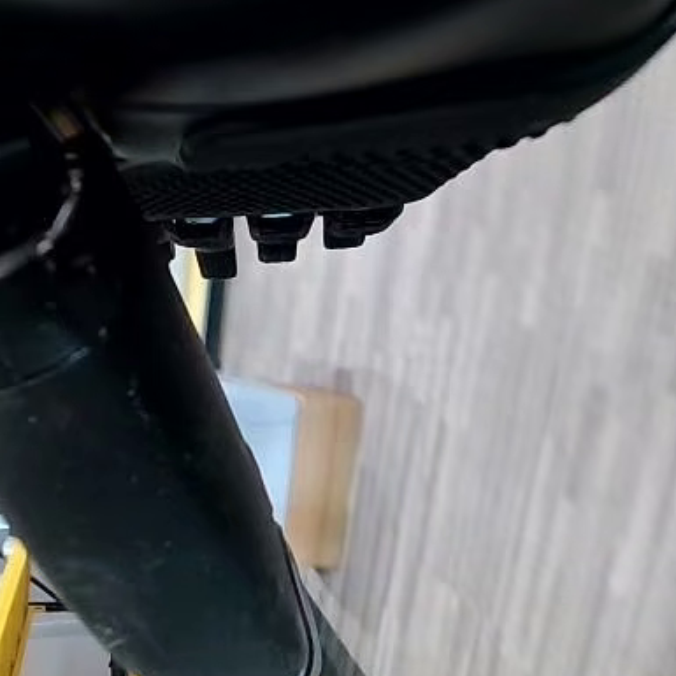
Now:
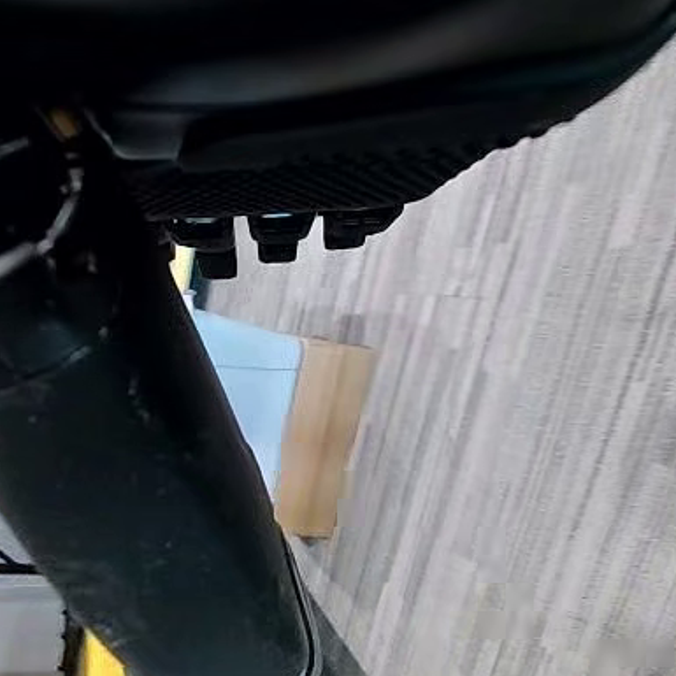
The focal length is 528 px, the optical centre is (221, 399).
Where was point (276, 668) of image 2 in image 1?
on the gripper
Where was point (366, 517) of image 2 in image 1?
[366, 547]
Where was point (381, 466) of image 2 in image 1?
[375, 502]
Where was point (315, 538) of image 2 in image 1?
[326, 568]
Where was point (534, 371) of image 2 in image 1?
[480, 424]
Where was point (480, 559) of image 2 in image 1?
[452, 581]
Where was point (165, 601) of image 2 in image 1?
on the gripper
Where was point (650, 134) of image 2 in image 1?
[544, 241]
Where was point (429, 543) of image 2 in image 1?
[414, 569]
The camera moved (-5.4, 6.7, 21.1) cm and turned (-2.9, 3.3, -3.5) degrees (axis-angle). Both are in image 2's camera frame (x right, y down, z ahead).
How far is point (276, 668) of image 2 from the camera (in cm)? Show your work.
Match in image 1: it moves with the camera, so can't triangulate
Estimated depth ≈ 8.6 cm
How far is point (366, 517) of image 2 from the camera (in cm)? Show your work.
Match in image 1: (366, 547)
Lens distortion: small
Corrected for the turn = (366, 547) rotated by (2.9, -3.3, 3.5) degrees = (324, 524)
Parallax in x = 324 - 366 = -42 px
Pixels from centre = 324 - 221 = 103 px
Depth = (focal length × move right - pixels from centre × move ahead) / parallax = (528 × (-5.4) - 103 × 21.1) / (-42) = (-2851.2 - 2173.3) / (-42) = -5024.5 / (-42) = 119.6 cm
